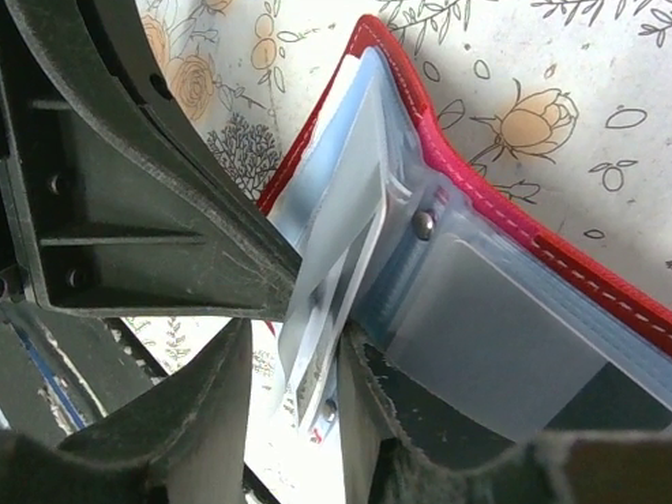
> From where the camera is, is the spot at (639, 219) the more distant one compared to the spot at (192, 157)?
No.
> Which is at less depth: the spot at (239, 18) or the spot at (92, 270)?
spot at (92, 270)
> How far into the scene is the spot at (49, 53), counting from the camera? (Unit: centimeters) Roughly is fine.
15
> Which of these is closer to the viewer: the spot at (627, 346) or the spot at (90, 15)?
spot at (627, 346)
